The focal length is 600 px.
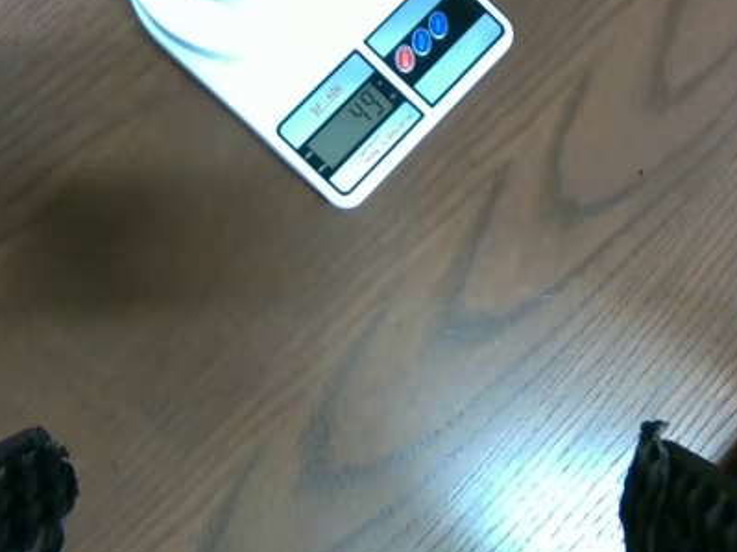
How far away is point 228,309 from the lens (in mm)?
339

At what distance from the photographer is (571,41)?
370 millimetres

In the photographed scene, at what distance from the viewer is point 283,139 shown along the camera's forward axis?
13.11 inches

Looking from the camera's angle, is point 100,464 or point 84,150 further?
point 84,150

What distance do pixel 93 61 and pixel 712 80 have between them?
380mm

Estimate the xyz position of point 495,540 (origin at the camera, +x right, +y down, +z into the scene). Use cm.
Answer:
(6.9, 14.2, 32.8)

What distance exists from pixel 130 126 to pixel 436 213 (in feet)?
0.622

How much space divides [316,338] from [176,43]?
0.612ft

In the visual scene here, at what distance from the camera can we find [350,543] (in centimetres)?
32.5

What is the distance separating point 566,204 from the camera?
0.356 meters

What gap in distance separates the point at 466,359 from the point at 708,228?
0.165 metres

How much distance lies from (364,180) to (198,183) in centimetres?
9.8

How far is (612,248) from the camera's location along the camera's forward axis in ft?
1.159

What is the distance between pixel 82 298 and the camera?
1.104 feet

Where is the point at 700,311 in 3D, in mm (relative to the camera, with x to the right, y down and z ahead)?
(192, 20, 350)

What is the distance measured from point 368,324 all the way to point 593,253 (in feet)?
0.451

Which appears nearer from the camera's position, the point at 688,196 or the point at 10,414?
the point at 10,414

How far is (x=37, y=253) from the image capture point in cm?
33.9

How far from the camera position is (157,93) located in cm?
35.5

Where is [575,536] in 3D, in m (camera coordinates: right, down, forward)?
(0.112, 0.141, 0.330)
